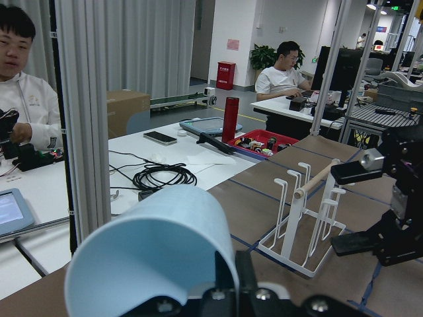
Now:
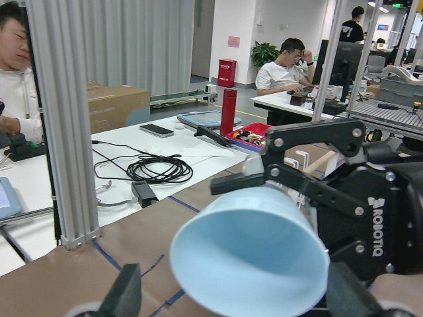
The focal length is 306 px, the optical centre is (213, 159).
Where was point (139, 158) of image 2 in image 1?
[145, 167]
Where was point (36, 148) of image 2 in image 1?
[44, 157]
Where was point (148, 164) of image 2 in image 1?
[153, 172]
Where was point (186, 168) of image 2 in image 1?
[190, 177]
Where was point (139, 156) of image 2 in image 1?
[144, 164]
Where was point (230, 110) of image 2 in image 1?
[232, 118]
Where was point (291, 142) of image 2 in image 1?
moved
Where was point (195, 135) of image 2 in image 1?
[197, 142]
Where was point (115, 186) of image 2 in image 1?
[123, 196]
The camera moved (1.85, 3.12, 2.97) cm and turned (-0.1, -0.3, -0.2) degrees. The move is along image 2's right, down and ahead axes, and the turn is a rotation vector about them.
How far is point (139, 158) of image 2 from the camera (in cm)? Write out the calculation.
In image 1: (145, 167)
Lens distortion: small
Corrected for the turn = (145, 167) rotated by (0.1, 0.3, 0.2) degrees = (147, 166)
Shift in x = 147 - 139 = 8 px, too small to triangulate
Depth ≈ 114.8 cm
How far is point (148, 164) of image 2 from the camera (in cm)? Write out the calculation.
In image 1: (153, 172)
Lens distortion: small
Corrected for the turn = (153, 172) rotated by (0.1, 0.3, 0.2) degrees = (155, 171)
Shift in x = 155 - 148 = 7 px, too small to triangulate
Depth ≈ 110.9 cm
